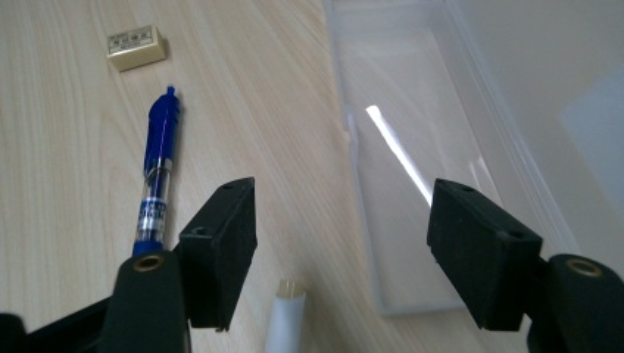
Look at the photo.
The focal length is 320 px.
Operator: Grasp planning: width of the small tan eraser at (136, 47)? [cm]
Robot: The small tan eraser at (136, 47): about 2.3 centimeters.
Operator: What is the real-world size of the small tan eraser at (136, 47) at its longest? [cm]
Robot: About 3.5 centimeters.
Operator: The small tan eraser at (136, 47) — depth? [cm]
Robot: It's roughly 19.7 centimeters from the lens.
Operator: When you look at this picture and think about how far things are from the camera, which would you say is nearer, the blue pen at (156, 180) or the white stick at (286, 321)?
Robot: The white stick.
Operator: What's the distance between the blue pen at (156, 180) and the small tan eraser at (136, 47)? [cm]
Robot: Roughly 9.8 centimeters.
